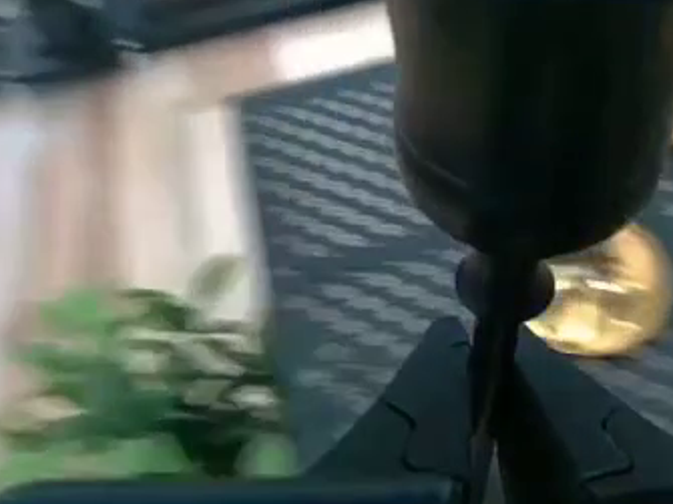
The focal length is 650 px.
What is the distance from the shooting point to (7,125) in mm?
575

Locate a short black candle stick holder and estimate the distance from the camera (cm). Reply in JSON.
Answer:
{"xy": [569, 55], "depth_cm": 5.6}

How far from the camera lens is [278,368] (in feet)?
0.74

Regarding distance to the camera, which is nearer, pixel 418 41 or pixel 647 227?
pixel 418 41

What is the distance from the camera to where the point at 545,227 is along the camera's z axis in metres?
0.07

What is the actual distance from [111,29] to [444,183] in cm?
59.1

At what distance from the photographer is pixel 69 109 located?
0.58 m

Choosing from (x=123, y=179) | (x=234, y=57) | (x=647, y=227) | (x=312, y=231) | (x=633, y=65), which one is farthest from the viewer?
(x=234, y=57)

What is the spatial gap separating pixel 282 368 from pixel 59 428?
0.223 feet

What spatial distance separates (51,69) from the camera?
58.7cm

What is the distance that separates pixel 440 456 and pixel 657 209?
20.4cm

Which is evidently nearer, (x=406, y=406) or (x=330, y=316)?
(x=406, y=406)

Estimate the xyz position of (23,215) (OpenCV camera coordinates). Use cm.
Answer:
(-22.3, -2.7, 50.0)

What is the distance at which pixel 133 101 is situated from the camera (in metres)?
0.57

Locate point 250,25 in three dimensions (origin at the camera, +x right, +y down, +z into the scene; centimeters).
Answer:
(-7.7, -20.9, 61.1)

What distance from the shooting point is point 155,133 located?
1.761ft

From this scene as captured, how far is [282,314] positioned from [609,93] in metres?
0.19

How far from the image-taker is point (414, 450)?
2.50 inches
